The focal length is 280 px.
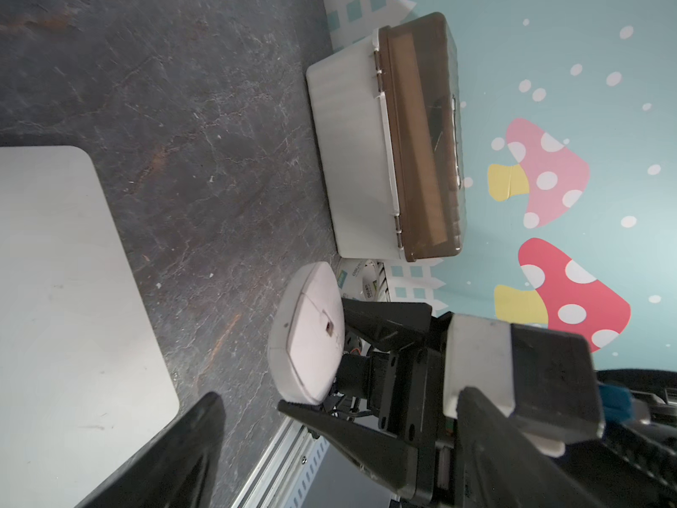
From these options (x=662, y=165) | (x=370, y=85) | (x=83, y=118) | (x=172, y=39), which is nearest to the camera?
(x=83, y=118)

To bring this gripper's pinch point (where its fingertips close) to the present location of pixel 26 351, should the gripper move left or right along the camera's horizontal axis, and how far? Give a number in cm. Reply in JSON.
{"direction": "left", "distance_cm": 19.4}

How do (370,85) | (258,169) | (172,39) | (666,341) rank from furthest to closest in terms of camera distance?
(666,341)
(370,85)
(258,169)
(172,39)

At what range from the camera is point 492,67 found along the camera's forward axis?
0.49 m

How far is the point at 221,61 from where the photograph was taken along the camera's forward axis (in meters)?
0.32

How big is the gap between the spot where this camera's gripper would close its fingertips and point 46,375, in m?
0.21

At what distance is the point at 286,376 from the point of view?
0.13 metres

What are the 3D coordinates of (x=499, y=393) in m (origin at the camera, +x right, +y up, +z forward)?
(0.061, -0.049, 0.109)

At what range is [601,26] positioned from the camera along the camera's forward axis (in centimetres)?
41.0

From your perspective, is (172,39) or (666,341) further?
(666,341)

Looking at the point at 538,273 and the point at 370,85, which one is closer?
the point at 370,85

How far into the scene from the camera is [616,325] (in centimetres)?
55.1

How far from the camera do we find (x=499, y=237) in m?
0.58

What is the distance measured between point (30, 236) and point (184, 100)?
0.557 feet

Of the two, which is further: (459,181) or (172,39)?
(459,181)

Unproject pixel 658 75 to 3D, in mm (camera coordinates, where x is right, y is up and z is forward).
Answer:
(465, 242, 404)

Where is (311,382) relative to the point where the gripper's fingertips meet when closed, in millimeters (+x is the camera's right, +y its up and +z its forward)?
(-13, -9, 41)

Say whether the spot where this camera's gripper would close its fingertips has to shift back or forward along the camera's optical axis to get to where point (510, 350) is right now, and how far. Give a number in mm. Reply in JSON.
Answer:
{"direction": "forward", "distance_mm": 20}

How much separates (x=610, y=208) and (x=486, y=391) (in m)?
0.57

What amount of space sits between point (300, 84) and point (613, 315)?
2.293ft

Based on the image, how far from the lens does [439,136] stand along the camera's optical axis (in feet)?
1.32

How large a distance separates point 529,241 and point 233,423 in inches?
23.12

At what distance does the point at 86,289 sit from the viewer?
0.672 ft

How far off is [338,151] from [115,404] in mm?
405

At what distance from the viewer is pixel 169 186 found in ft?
0.86

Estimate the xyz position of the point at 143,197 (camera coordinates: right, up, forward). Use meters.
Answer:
(-0.166, 0.045, 0.241)

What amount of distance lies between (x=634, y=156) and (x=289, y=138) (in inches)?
21.47
